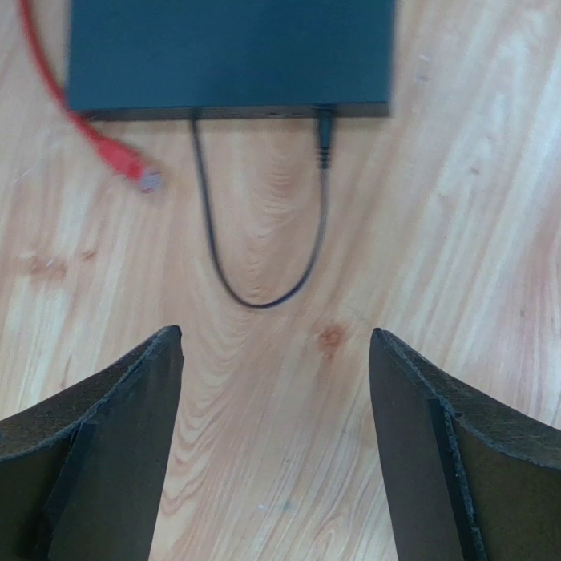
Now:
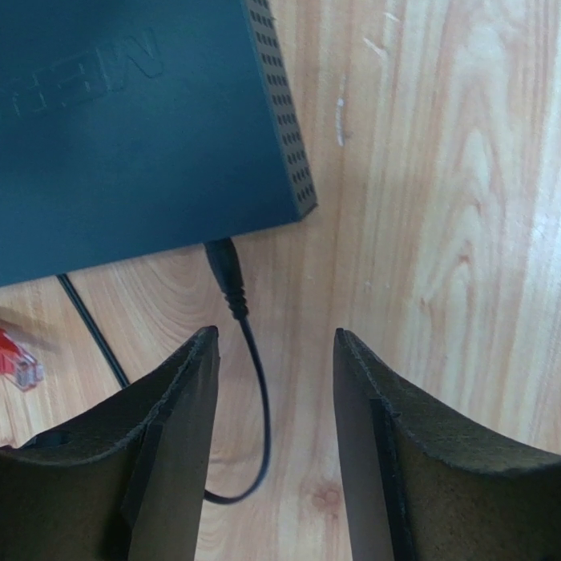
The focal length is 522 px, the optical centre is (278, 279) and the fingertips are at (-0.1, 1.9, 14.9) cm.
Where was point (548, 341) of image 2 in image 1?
[514, 238]
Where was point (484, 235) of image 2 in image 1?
[490, 158]
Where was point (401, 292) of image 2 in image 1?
[428, 186]
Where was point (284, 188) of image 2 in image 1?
[386, 78]
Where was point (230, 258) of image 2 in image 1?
[332, 125]
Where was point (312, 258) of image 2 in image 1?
[377, 152]
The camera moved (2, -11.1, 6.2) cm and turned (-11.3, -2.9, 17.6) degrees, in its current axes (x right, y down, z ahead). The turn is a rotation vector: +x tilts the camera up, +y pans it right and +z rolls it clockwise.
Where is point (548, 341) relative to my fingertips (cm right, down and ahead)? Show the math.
In image 1: (514, 238)
Lens distortion: small
With the camera's turn undone = (514, 238) rotated by (11.3, 2.9, -17.6) degrees = (517, 50)
Parallax in y = 50 - 341 = -291 px
Pixels from centre = 50 - 279 = -229 px
Depth = (focal length * move down - pixels from centre * move ahead) / parallax = (522 * (-11.1) - (-229) * 6.2) / (-291) = (-5794.2 - (-1419.8)) / (-291) = -4374.4 / (-291) = 15.0 cm
Right of the camera = (x - centre x) * depth / focal length = (548 - 278) * 15.0 / 522 = 7.8 cm
Down from the camera = (y - centre y) * depth / focal length = (341 - 279) * 15.0 / 522 = 1.8 cm
From the fingertips = (right, down, depth) - fingertips = (7.8, 1.8, 15.0) - (-0.1, 1.9, 14.9) = (7.9, -0.1, 0.1) cm
Between the fingers? no
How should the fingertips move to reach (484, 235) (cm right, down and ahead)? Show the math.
In image 1: (490, 158)
Lens distortion: small
With the camera's turn undone = (490, 158) rotated by (11.3, 2.9, -17.6) degrees = (472, -31)
Parallax in y = -31 - 235 = -266 px
Pixels from centre = -31 - 279 = -310 px
Depth = (focal length * move down - pixels from centre * move ahead) / parallax = (522 * (-11.1) - (-310) * 6.2) / (-266) = (-5794.2 - (-1922)) / (-266) = -3872.2 / (-266) = 14.6 cm
Right of the camera = (x - centre x) * depth / focal length = (484 - 278) * 14.6 / 522 = 5.8 cm
Down from the camera = (y - centre y) * depth / focal length = (235 - 279) * 14.6 / 522 = -1.2 cm
From the fingertips = (right, down, depth) - fingertips = (5.8, -1.2, 14.6) - (-0.1, 1.9, 14.9) = (5.9, -3.1, -0.3) cm
Between the fingers? no
